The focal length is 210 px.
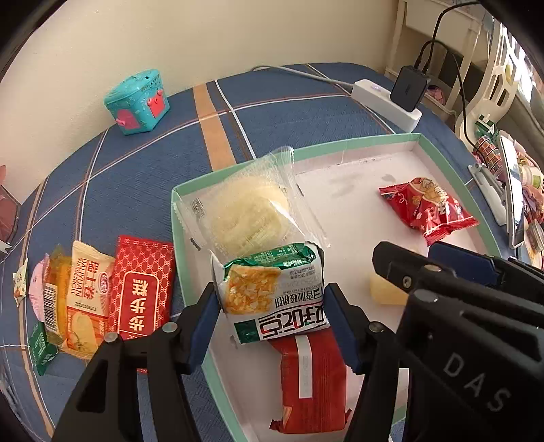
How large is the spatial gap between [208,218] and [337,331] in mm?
99

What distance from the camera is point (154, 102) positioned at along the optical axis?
9.20 inches

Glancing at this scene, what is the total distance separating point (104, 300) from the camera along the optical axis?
0.410 ft

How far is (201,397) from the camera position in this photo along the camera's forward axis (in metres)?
0.12

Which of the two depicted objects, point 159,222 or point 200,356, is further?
point 159,222

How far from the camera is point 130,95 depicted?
0.19 meters

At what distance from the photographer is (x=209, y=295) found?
0.10 meters

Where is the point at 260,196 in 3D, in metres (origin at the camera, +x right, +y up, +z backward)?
(-0.007, 0.024, -0.131)

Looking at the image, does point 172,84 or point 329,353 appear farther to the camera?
point 172,84

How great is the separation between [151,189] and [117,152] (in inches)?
5.26

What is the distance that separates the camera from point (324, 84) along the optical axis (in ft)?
0.95

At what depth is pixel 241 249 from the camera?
0.13 meters

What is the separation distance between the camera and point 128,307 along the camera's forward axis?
12.9cm

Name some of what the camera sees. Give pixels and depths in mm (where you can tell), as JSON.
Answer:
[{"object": "tablecloth", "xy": [289, 112], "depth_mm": 242}, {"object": "clear wrapper", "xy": [248, 203]}]

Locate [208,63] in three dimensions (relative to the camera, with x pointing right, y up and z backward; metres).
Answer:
(-0.117, 0.322, -0.284)

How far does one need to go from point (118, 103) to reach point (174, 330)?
0.31 m

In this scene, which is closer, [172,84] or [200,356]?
[200,356]

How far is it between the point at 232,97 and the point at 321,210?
0.23 m
